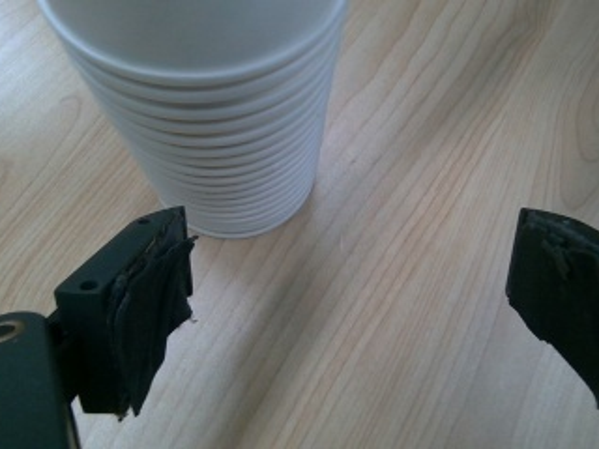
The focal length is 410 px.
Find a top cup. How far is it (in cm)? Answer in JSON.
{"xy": [169, 42], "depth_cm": 7.5}
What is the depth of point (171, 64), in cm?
8.0
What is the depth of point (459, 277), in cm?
16.9
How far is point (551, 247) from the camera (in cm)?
7.4
